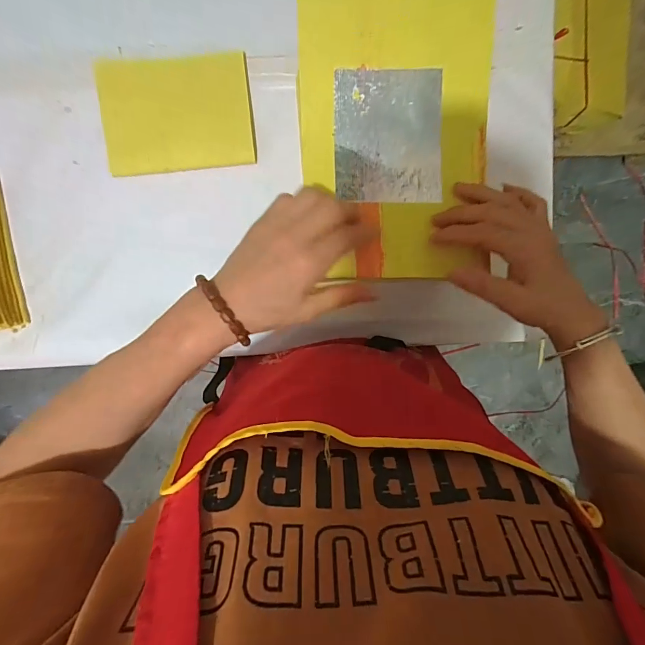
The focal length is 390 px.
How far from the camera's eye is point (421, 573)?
0.145m

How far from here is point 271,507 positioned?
0.171m

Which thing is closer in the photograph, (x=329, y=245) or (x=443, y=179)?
(x=329, y=245)

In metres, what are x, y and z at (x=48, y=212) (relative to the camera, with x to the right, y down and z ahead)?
(-0.303, -0.122, 0.437)

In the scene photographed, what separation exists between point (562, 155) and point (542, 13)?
980 millimetres

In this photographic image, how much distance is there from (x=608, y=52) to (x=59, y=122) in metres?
1.291

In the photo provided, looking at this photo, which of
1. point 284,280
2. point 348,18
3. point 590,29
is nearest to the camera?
point 284,280

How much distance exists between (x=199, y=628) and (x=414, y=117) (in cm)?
35.4

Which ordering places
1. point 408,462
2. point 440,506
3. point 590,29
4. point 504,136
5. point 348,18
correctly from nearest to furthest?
point 440,506, point 408,462, point 348,18, point 504,136, point 590,29

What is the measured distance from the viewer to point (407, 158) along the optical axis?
1.060 feet

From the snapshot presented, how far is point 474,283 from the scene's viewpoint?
0.936 feet

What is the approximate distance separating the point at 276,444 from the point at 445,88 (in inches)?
12.03

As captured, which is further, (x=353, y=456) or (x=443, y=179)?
(x=443, y=179)

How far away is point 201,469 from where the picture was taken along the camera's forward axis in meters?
0.192

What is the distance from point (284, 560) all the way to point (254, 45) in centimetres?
50.4

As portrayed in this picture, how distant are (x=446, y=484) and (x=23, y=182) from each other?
52.4cm

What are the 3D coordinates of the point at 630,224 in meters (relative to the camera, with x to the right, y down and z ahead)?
(1.073, -0.340, 1.317)

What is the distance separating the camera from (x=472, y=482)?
181mm

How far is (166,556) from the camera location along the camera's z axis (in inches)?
6.38

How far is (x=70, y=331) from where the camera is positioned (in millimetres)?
469

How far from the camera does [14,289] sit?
1.454 ft

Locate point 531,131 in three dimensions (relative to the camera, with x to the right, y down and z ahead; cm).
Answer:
(22.5, -20.5, 41.1)

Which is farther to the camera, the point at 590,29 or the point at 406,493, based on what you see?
the point at 590,29
